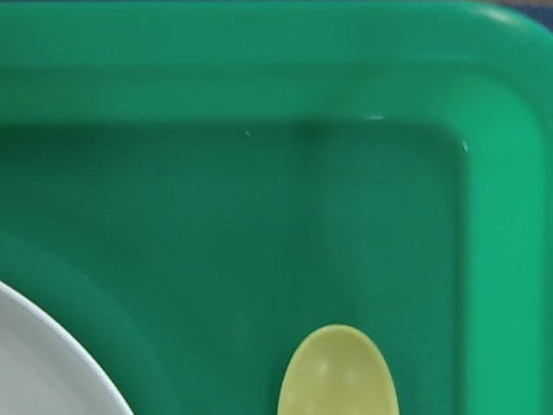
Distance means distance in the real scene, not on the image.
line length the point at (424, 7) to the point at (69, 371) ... 12.7 centimetres
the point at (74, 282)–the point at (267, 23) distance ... 8.9 centimetres
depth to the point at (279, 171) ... 17.5 centimetres
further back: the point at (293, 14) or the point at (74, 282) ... the point at (74, 282)
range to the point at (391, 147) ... 17.5 centimetres
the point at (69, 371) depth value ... 16.3 centimetres
